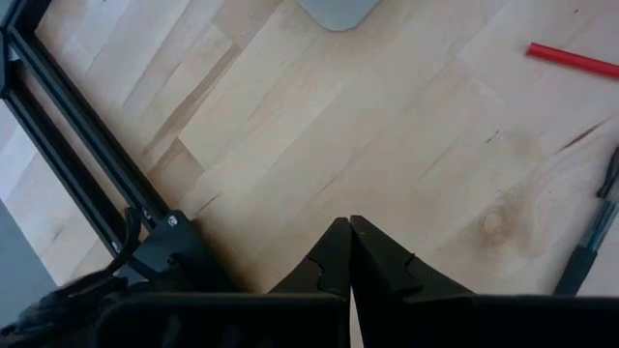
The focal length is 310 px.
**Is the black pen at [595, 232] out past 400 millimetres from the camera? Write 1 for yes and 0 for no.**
0

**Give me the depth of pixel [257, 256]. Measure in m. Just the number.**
0.287

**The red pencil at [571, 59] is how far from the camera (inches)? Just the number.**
7.9

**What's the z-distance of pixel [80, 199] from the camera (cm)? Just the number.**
33.3

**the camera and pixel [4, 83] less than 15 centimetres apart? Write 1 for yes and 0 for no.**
0

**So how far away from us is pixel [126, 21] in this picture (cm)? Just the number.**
32.7

